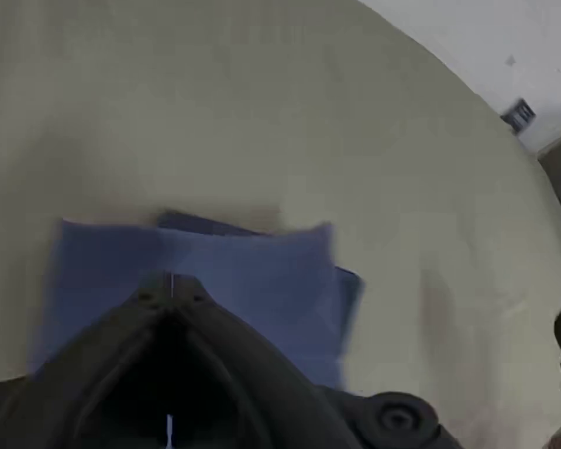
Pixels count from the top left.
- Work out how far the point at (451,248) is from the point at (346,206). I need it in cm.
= 21.6
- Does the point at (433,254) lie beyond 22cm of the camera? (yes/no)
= Yes.
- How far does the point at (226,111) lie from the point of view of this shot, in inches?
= 12.3
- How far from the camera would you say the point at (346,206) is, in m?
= 0.357
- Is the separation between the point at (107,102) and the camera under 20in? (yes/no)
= Yes.
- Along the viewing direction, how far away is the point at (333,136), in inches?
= 15.6
